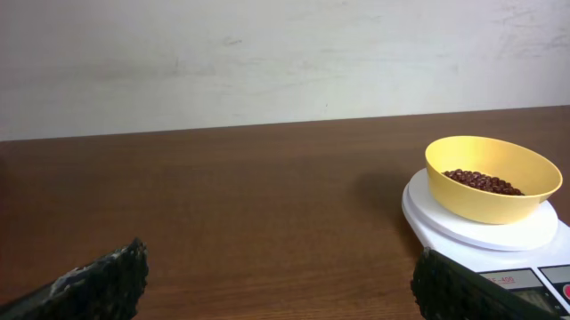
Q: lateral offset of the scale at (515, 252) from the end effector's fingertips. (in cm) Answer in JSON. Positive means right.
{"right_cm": 22}

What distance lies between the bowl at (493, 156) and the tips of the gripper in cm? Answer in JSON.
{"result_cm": 35}

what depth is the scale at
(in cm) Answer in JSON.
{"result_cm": 27}

